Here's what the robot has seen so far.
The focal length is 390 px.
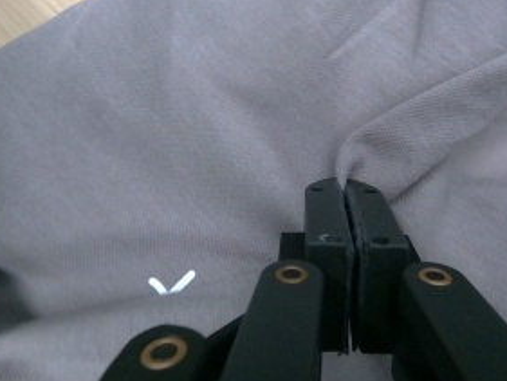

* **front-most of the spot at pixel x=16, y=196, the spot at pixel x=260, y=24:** the spot at pixel x=16, y=196
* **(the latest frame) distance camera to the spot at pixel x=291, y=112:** 12.4 centimeters
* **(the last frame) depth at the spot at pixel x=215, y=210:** 10.8 centimeters
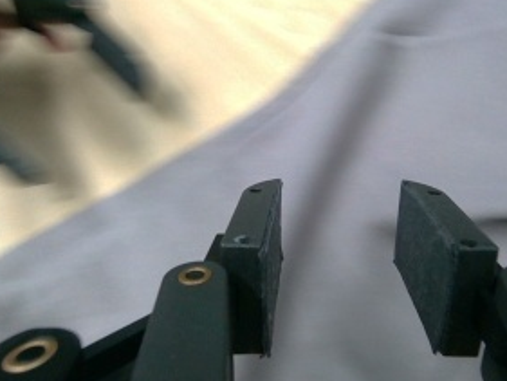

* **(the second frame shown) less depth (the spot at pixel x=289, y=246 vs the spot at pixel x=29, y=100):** the spot at pixel x=289, y=246
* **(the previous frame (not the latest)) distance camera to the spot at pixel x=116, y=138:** 11.4 centimeters
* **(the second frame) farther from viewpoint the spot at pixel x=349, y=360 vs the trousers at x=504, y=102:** the trousers at x=504, y=102
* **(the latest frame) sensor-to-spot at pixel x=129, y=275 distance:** 18.1 centimeters
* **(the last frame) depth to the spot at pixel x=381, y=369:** 13.9 centimeters
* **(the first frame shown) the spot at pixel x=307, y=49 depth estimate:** 13.2 centimeters
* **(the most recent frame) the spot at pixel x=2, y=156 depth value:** 17.0 centimeters
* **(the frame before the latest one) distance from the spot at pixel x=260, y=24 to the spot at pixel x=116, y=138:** 6.2 centimeters
